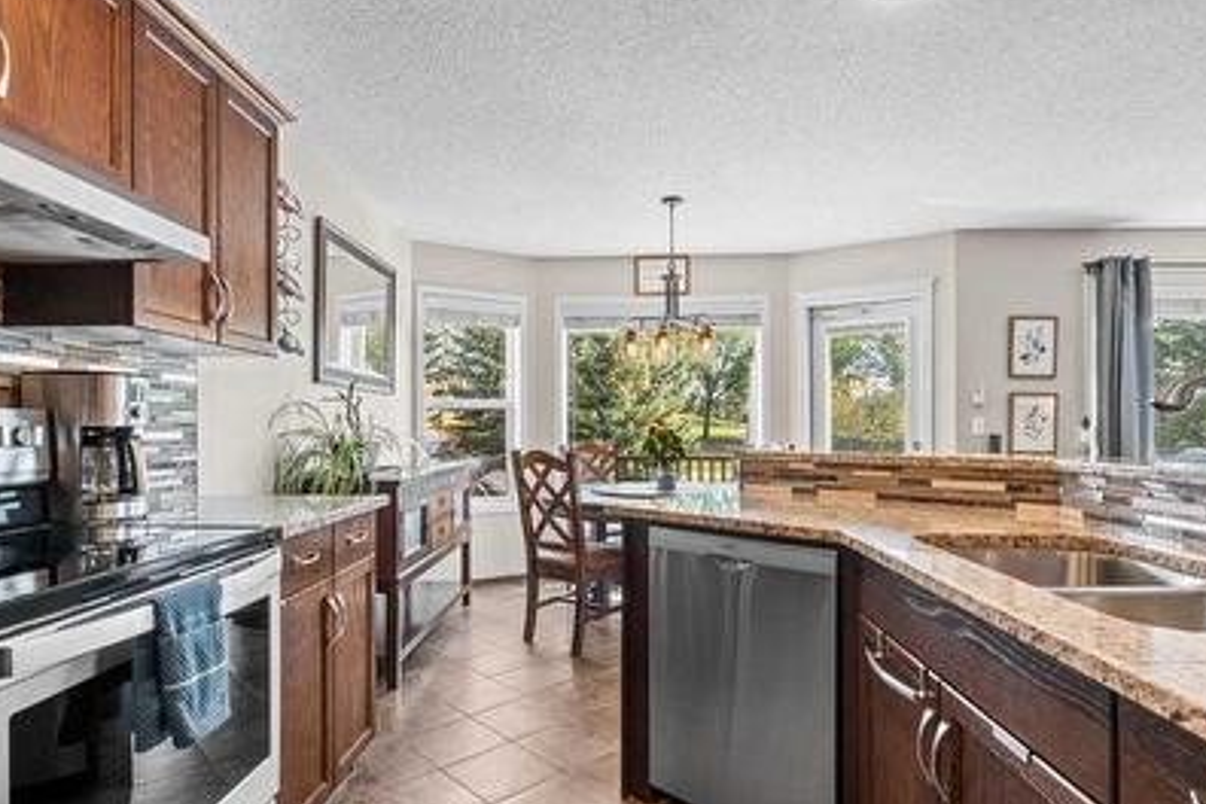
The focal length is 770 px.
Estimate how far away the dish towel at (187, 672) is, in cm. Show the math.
Opposite edges: (185, 581), (197, 744)
Physical size ≈ 29.2 cm
Size in the image = √((197 − 185)² + (744 − 581)²) = 163 px
Depth = focal length × physical size / size in the image = 770 × 29.2 / 163 = 137.9 cm
